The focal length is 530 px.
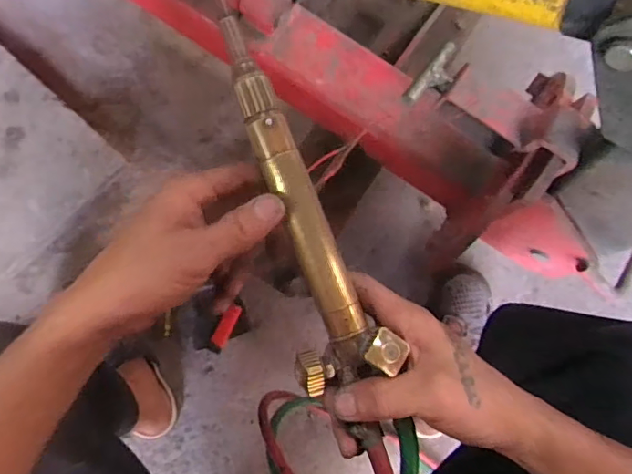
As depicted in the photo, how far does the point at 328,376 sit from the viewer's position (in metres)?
0.329

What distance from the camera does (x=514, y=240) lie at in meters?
0.753

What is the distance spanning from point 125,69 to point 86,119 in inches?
4.24

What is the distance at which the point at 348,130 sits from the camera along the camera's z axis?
715mm

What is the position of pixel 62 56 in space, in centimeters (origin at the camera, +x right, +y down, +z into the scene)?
(-42.1, -30.0, 86.7)

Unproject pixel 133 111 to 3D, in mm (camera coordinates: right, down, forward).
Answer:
(-293, -201, 844)

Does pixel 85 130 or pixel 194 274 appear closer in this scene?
pixel 194 274

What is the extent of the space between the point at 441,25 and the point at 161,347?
65.3 cm

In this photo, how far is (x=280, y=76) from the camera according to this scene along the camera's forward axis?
2.213 feet

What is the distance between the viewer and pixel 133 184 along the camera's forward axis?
0.813 m

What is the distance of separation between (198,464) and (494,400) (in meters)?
0.614

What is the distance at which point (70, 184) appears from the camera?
2.635ft

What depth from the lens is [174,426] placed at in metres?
0.799

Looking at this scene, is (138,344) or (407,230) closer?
(138,344)

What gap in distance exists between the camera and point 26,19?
0.878 m

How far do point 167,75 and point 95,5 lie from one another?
156 mm

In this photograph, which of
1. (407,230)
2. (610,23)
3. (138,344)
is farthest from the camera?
(407,230)

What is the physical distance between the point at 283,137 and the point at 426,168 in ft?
1.351

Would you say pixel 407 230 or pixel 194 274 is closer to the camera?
pixel 194 274

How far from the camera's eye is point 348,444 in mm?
335

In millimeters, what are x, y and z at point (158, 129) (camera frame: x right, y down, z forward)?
(-255, -173, 850)

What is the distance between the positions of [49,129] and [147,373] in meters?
0.400

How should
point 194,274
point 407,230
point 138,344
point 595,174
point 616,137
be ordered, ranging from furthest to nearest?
point 407,230 > point 138,344 > point 595,174 > point 616,137 > point 194,274
